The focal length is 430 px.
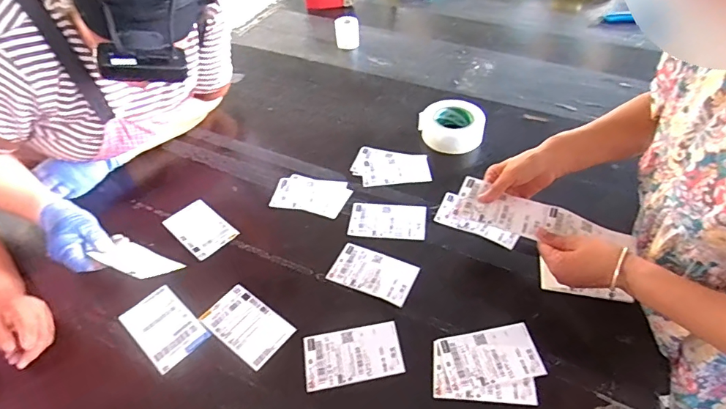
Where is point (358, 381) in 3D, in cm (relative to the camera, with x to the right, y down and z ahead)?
(-0.5, 24.5, 60.4)

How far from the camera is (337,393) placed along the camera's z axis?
0.595 m

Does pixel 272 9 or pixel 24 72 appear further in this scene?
pixel 272 9

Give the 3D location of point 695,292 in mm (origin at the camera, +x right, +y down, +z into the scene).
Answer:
(390, 102, 488)

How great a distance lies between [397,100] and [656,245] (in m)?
0.699

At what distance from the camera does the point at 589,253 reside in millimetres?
583

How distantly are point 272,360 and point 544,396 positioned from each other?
381 millimetres

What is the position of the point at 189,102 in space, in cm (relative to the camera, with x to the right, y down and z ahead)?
(-37.0, -21.9, 95.2)

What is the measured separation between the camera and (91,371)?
634mm

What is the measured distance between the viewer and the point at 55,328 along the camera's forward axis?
0.685m

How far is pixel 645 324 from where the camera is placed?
640mm

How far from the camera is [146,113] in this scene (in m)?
0.862

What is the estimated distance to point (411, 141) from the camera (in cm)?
102.1

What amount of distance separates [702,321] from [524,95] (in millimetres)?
858

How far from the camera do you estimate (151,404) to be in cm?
59.8

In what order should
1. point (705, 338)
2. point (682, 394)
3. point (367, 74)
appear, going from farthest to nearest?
point (367, 74) → point (682, 394) → point (705, 338)

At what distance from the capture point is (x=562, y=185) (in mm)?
1089

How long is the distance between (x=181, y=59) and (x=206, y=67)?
0.355 metres

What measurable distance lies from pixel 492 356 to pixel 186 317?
46.5cm

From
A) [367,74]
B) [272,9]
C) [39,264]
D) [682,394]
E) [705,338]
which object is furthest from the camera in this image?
[272,9]

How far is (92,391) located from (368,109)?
782mm

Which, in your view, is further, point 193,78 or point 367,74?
point 367,74

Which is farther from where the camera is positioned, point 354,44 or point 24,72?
point 354,44
